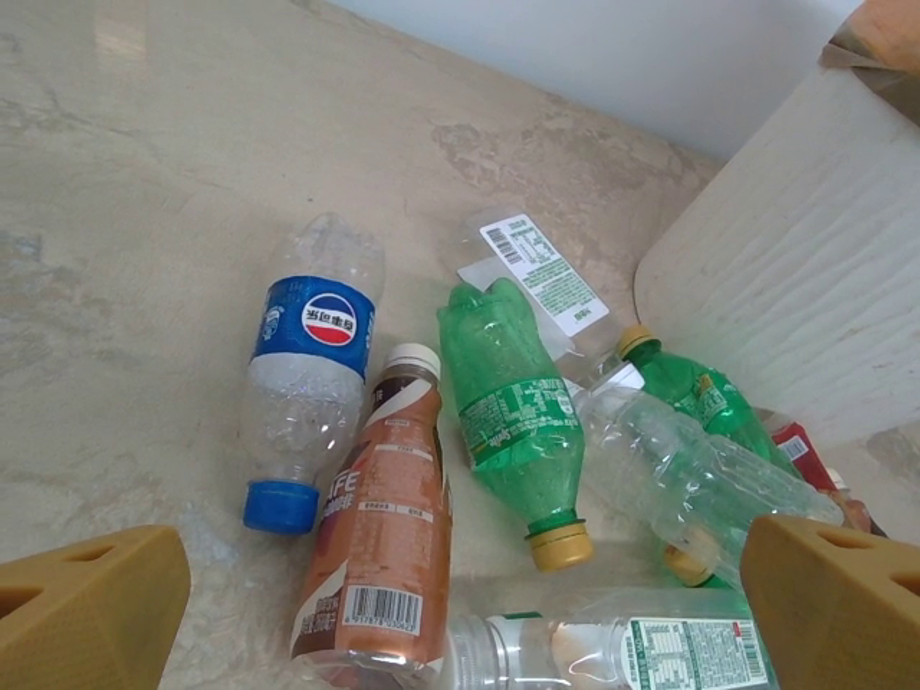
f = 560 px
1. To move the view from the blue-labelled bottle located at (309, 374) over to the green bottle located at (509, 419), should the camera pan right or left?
right
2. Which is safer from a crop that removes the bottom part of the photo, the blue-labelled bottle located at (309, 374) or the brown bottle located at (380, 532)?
the blue-labelled bottle
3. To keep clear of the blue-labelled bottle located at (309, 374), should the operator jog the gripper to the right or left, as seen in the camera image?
right
